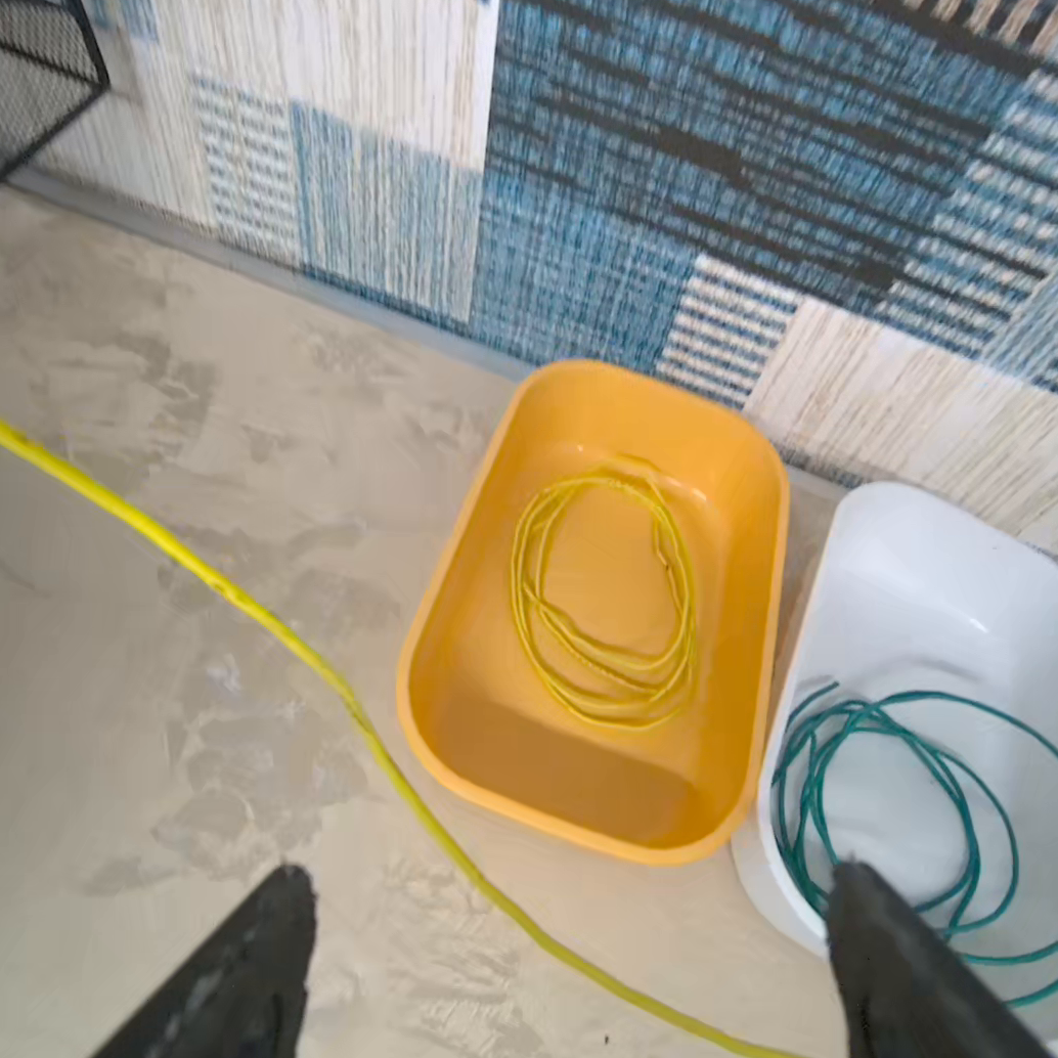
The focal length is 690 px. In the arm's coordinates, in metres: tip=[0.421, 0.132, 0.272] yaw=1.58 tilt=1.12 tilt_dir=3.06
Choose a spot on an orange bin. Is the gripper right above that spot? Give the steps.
Orange bin: pixel (648, 795)
Spot straight below the gripper: (453, 1027)
Error right in the picture ~ 0.088 m
Error up in the picture ~ 0.090 m
Picture right, in the arm's axes = (cos(yaw), sin(yaw)) = (cos(1.58), sin(1.58)) = (-0.009, 1.000)
Picture up, in the arm's axes = (-sin(yaw), cos(yaw)) = (-1.000, -0.009)
Move = error right * picture right + error up * picture up = 0.088 * (-0.009, 1.000) + 0.090 * (-1.000, -0.009) = (-0.091, 0.087) m
Goal = tip + move = (0.421, 0.132) + (-0.091, 0.087) = (0.330, 0.219) m
Distance to move = sqrt((-0.091)**2 + 0.087**2) = 0.126 m
Lined up (within 0.02 m)? 0.126 >= 0.02, so no
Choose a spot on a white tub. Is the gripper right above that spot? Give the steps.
White tub: pixel (941, 608)
Spot straight below the gripper: (453, 1027)
Error right in the picture ~ 0.287 m
Error up in the picture ~ 0.205 m
Picture right, in the arm's axes = (cos(yaw), sin(yaw)) = (cos(1.58), sin(1.58)) = (-0.009, 1.000)
Picture up, in the arm's axes = (-sin(yaw), cos(yaw)) = (-1.000, -0.009)
Move = error right * picture right + error up * picture up = 0.287 * (-0.009, 1.000) + 0.205 * (-1.000, -0.009) = (-0.208, 0.285) m
Goal = tip + move = (0.421, 0.132) + (-0.208, 0.285) = (0.213, 0.417) m
Distance to move = sqrt((-0.208)**2 + 0.285**2) = 0.353 m
Lined up (within 0.02 m)? 0.353 >= 0.02, so no
